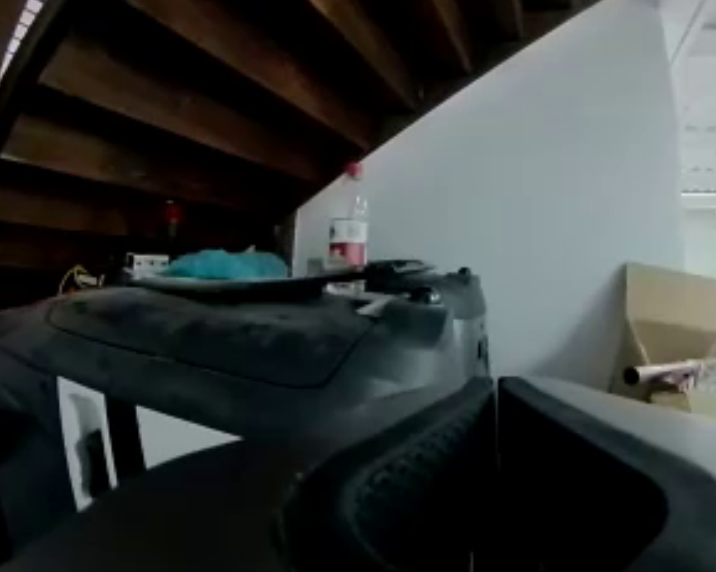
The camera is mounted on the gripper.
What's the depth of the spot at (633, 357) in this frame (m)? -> Approximately 0.913 m.
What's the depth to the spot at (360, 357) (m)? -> Maybe 0.373 m.
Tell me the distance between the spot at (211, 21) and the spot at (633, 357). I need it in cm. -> Around 147.2 cm.
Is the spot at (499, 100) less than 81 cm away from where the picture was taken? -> No.
